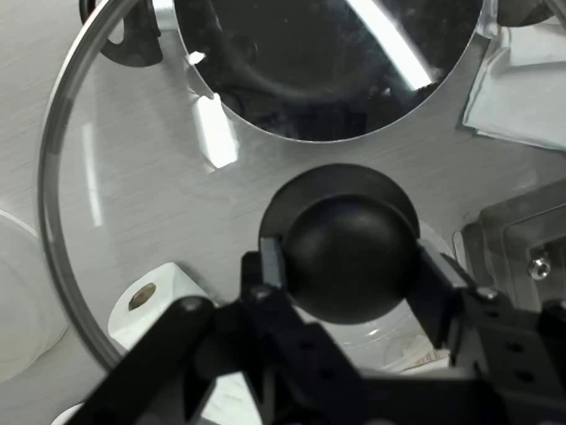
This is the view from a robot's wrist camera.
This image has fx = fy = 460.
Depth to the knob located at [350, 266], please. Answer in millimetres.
Maybe 157 millimetres.
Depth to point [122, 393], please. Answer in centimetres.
Close to 8.6 centimetres.
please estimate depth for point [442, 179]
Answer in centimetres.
The camera is 55.2 centimetres from point [442, 179].
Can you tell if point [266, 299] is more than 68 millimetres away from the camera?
yes
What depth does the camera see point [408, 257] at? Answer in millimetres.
Point [408, 257] sits about 160 millimetres away.
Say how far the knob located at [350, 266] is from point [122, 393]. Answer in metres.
They're about 0.091 metres apart.
